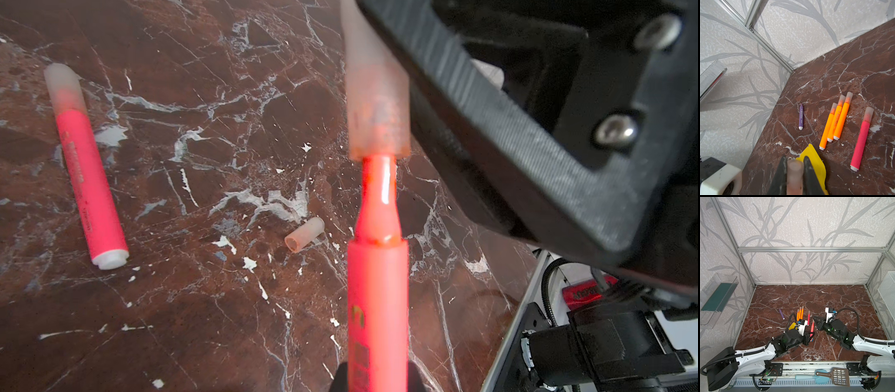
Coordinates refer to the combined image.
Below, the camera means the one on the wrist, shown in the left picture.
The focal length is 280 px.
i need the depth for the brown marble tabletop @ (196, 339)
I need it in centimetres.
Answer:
The brown marble tabletop @ (196, 339) sits about 17.4 cm away.
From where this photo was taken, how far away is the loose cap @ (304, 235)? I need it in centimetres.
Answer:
The loose cap @ (304, 235) sits about 24.1 cm away.
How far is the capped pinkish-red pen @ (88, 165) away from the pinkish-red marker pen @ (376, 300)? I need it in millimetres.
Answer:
About 210 mm apart.
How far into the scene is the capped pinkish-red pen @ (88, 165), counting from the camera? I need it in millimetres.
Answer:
About 169 mm from the camera.
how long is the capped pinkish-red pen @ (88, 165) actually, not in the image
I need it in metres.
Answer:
About 0.135 m.
